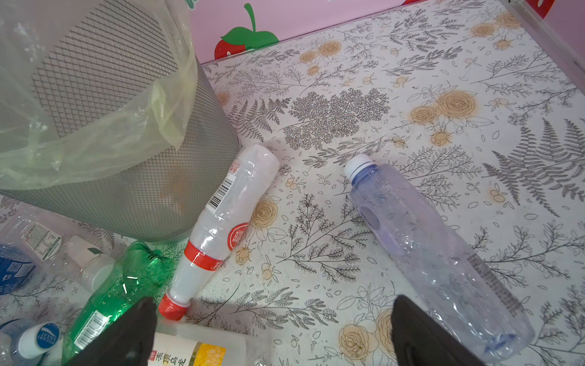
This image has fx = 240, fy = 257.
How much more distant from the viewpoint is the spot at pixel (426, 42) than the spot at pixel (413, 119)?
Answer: 57 millimetres more distance.
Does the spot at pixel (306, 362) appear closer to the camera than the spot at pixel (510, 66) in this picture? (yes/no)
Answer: yes
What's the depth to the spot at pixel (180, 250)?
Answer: Maybe 316 millimetres.
